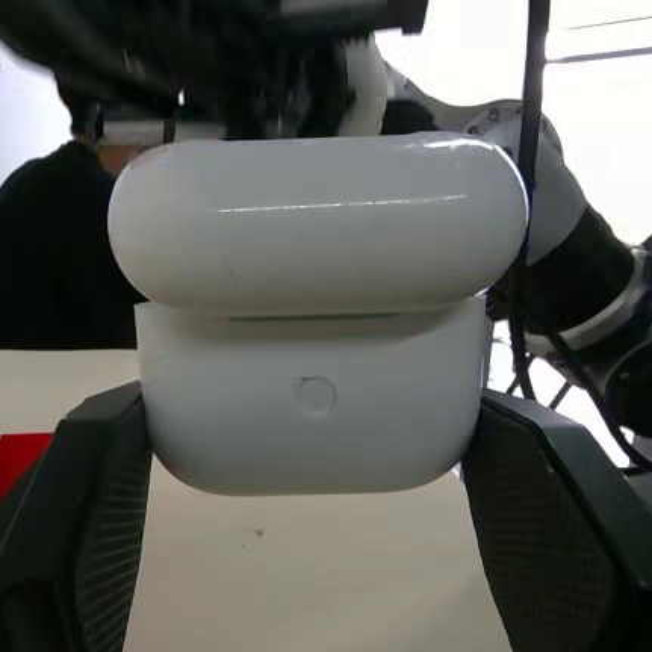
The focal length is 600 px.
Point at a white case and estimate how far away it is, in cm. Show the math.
Pixel: (313, 356)
Endpoints: (315, 139), (325, 493)
Size in the image = √((325 − 315)² + (493 − 139)²) = 354 px
Actual size ≈ 5.0 cm
Depth = focal length × actual size ÷ size in the image = 600 × 5.0 ÷ 354 = 8.5 cm
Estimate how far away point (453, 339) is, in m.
0.08
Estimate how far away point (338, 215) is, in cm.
7.0
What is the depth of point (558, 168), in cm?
24.7
